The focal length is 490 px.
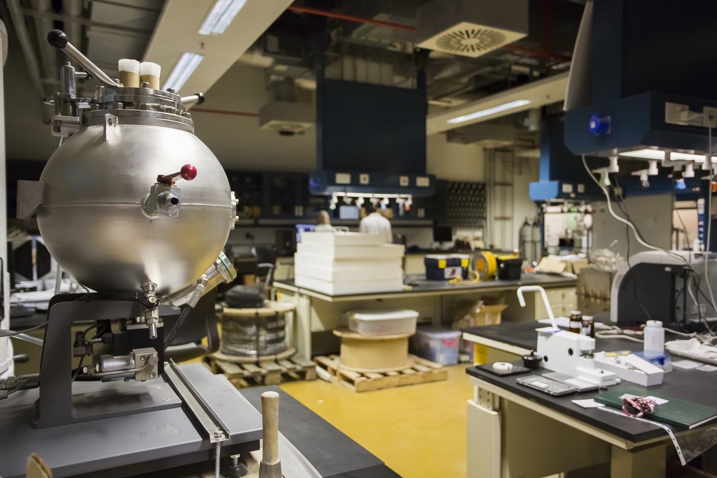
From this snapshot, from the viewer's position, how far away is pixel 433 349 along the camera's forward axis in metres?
4.71

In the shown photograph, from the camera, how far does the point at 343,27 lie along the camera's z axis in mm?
4809

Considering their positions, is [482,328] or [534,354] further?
[482,328]

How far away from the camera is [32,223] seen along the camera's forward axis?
5.34m

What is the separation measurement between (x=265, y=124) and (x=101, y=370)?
6.37 m

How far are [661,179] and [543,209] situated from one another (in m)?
2.04

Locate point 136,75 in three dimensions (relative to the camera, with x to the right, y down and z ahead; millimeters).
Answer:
(-465, -344, 1036)

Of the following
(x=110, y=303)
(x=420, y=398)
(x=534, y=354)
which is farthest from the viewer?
(x=420, y=398)

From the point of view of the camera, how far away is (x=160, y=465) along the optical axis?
2.81 ft

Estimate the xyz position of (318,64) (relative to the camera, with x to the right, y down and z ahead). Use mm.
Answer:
(-388, -1692, 4785)

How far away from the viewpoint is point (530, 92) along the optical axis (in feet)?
15.9

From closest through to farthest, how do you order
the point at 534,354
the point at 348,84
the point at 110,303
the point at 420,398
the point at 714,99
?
the point at 110,303, the point at 534,354, the point at 714,99, the point at 420,398, the point at 348,84

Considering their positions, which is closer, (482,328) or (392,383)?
(482,328)

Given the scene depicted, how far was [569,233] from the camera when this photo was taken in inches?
394

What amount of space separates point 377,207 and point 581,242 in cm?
416

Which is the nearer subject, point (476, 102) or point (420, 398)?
point (420, 398)

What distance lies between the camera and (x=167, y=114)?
1005 millimetres

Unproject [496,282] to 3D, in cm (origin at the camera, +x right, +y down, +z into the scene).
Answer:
(144, 46, 515)

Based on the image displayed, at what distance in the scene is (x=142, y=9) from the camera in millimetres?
3439

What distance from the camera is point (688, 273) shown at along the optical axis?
8.19 ft

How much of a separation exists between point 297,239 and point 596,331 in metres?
4.90

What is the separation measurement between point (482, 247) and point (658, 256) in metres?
7.42

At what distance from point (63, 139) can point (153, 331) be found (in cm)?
48
